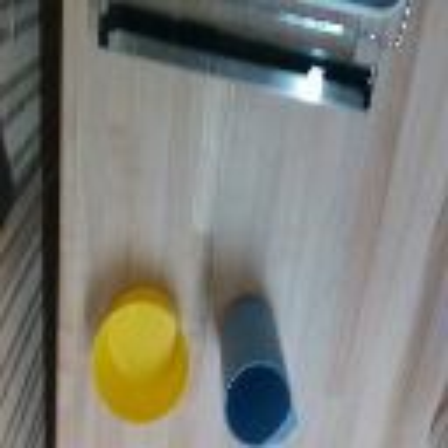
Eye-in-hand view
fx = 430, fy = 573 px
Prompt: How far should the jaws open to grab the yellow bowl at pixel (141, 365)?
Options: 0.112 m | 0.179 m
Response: 0.112 m

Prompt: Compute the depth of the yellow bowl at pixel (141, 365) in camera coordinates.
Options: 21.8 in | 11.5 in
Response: 21.8 in

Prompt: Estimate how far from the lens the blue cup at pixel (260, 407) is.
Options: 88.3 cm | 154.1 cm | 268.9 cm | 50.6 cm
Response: 50.6 cm

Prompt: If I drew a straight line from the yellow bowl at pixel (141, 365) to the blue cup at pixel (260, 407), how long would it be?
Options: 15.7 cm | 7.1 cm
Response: 15.7 cm

